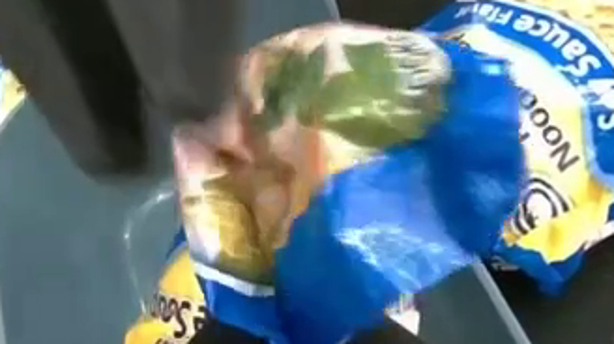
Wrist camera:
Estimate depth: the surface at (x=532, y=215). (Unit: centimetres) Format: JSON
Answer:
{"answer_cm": 19.8}
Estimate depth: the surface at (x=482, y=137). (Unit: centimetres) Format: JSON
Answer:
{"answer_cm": 7.2}
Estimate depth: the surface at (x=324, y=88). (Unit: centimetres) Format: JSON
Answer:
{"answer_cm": 7.7}
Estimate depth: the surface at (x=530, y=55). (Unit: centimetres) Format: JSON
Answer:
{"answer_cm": 22.0}
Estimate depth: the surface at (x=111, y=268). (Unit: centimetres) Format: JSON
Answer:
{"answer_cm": 24.3}
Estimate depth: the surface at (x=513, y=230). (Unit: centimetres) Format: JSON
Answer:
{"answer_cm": 19.6}
